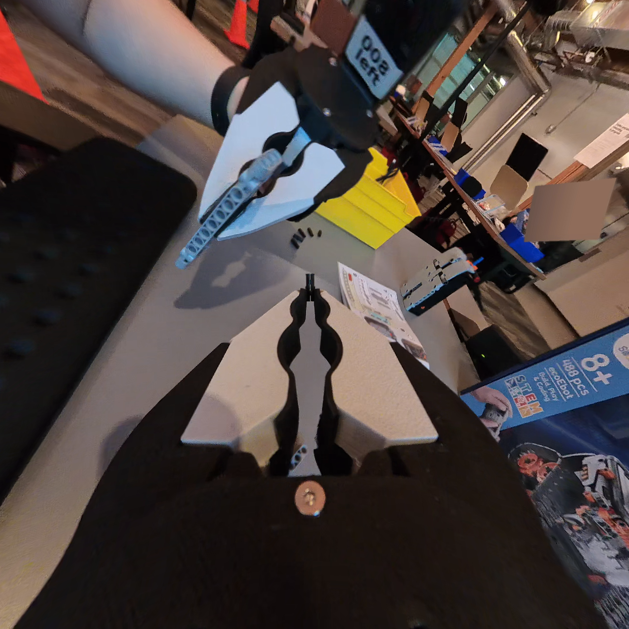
**what depth is the spot at pixel <465, 523> at
[meters] Round it. Format: JSON**
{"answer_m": 0.05}

**what depth is the spot at pixel <389, 49> at
[meters] Round it. Format: JSON**
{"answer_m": 0.16}

**what depth is the spot at pixel <14, 181> at
[meters] Round it. Format: JSON**
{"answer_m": 0.19}

**what depth is the spot at pixel <172, 113> at
[meters] Round it. Format: JSON**
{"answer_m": 1.75}

**what depth is the spot at pixel <338, 436> at
[meters] Round it. Format: JSON**
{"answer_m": 0.07}

**what depth is the spot at pixel <522, 28> at
[meters] Round it. Format: JSON**
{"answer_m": 4.99}

